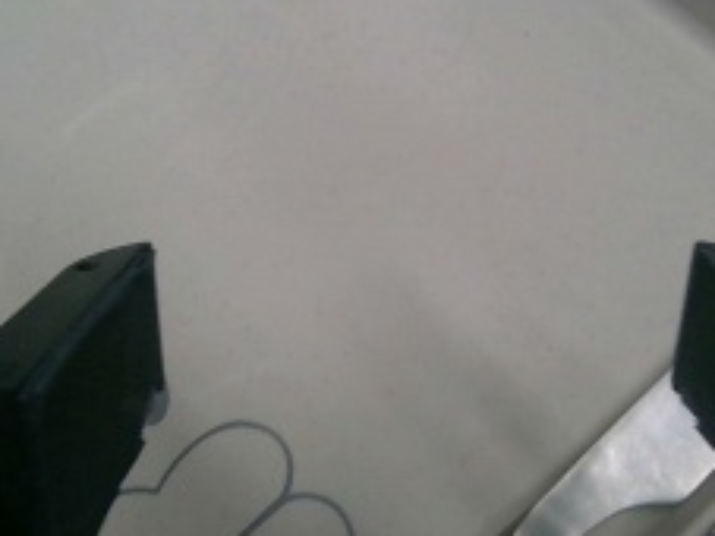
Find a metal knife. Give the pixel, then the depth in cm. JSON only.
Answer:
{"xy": [634, 465], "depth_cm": 16.0}

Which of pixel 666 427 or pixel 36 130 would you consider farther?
pixel 36 130

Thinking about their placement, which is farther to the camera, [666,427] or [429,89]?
[429,89]

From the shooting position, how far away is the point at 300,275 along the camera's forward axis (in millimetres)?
183

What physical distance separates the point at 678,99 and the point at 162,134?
14.4 cm

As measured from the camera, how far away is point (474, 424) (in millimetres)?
169

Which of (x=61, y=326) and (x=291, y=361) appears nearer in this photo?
(x=61, y=326)

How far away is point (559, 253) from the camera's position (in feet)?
0.579

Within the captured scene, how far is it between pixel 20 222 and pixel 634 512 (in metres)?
0.178

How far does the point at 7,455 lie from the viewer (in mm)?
67

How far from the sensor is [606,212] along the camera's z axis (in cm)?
17.8

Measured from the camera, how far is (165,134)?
19.8cm

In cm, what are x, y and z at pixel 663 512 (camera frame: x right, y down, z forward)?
(6.9, 5.5, 15.6)

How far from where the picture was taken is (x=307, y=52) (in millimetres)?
200

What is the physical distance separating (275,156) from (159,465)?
87 millimetres

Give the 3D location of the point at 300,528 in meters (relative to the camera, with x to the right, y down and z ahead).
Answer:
(-0.014, 0.062, 0.167)

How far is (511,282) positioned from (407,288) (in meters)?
0.027

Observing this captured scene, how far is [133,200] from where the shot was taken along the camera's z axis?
0.635 feet
